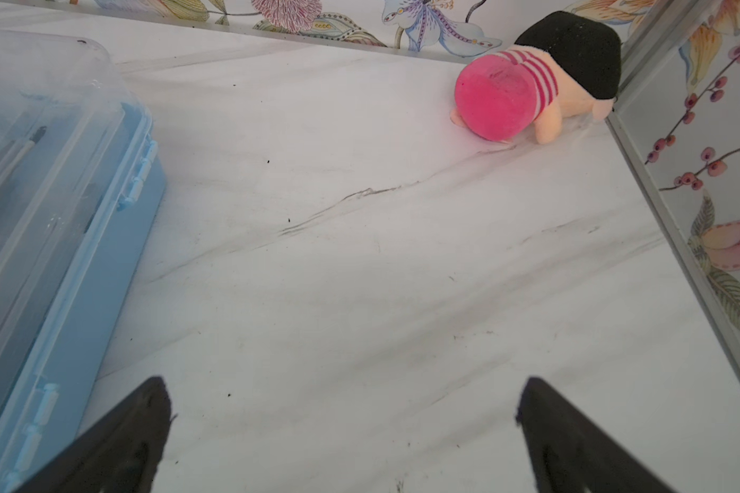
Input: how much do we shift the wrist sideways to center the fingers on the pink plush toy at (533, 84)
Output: In the left-right direction, the pink plush toy at (533, 84) is displaced from the claw by 7.5 in right.
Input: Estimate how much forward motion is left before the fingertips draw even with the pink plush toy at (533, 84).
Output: Measured along the approach axis, the fingertips are short of the pink plush toy at (533, 84) by 11.5 in.
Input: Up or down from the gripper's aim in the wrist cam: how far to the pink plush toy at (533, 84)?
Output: In the wrist camera image, the vertical offset of the pink plush toy at (533, 84) from the gripper's pointing line is 1.0 in up.
